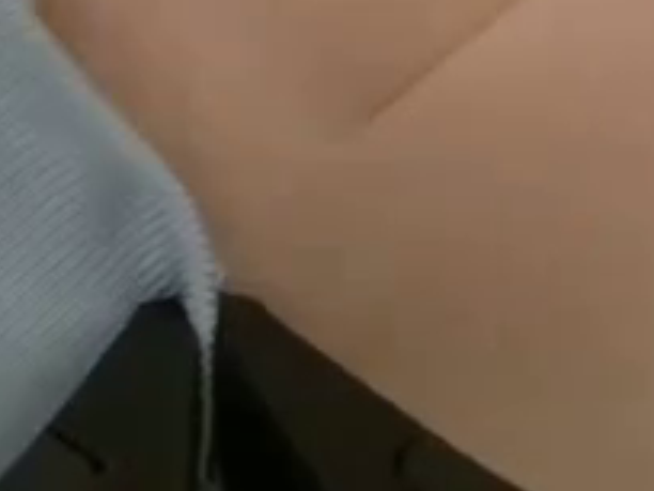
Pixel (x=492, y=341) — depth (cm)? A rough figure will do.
11cm, roughly.

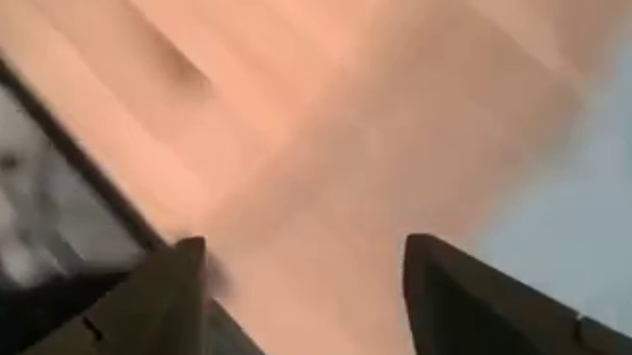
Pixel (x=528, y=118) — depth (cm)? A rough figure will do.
21cm, roughly.

